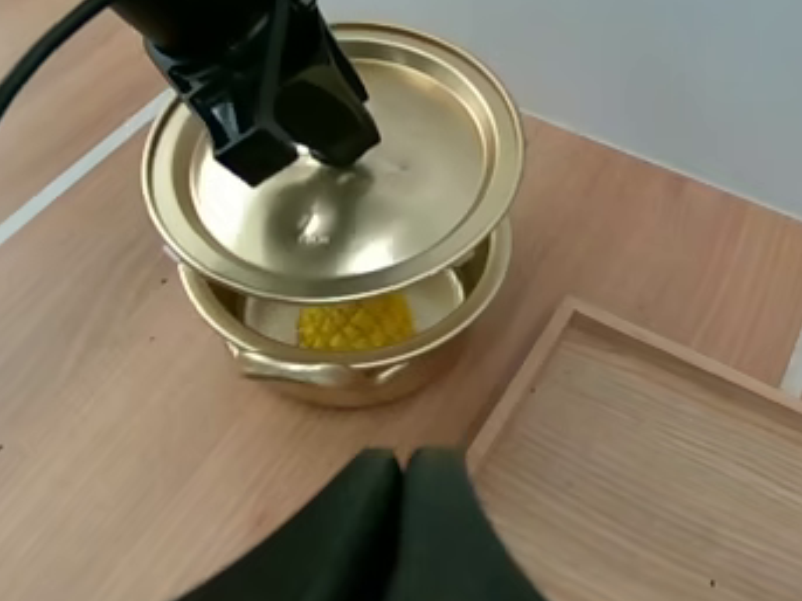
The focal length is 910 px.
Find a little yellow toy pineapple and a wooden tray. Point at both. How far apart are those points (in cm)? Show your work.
Little yellow toy pineapple: at (377, 321), depth ≈ 45.0 cm
Wooden tray: at (789, 567), depth ≈ 42.1 cm
Difference across the image ≈ 22.6 cm
Depth difference = 45.0 - 42.1 = 2.9 cm
Total distance = √(difference across the image² + depth difference²) = √(22.6² + 2.9²) = 22.8 cm
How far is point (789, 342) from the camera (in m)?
0.517
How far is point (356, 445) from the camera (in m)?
0.458
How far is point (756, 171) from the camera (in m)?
0.573
